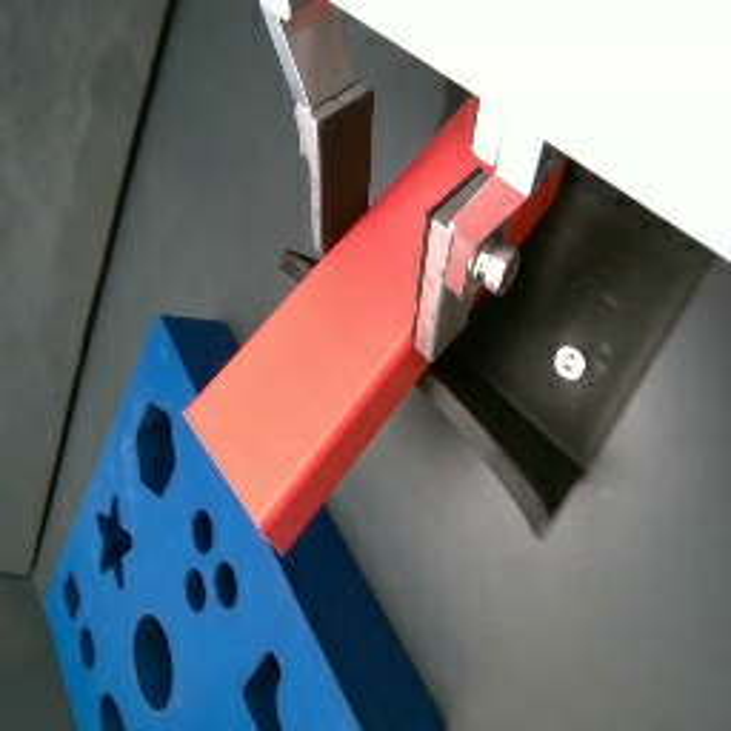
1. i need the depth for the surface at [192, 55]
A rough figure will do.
Estimated at 13 in.
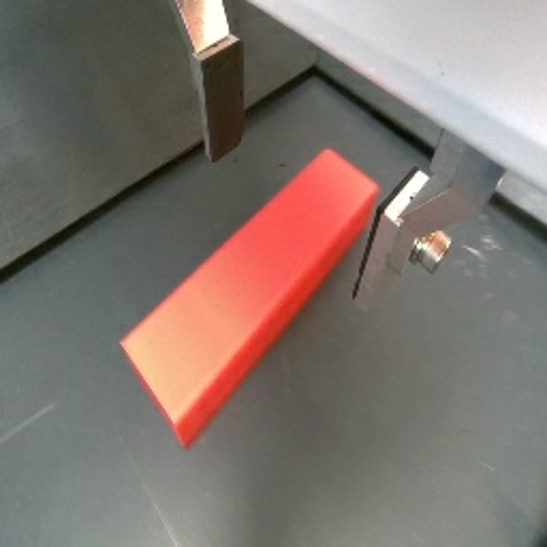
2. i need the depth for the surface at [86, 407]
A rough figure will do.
Estimated at 6 in.
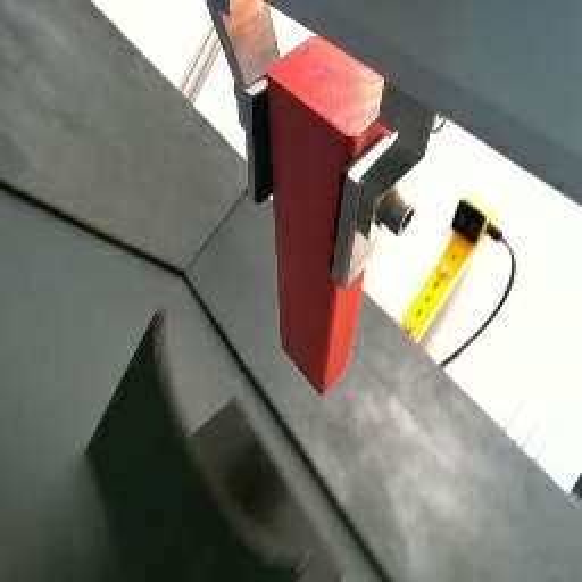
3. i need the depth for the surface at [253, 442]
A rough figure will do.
Estimated at 10 in.
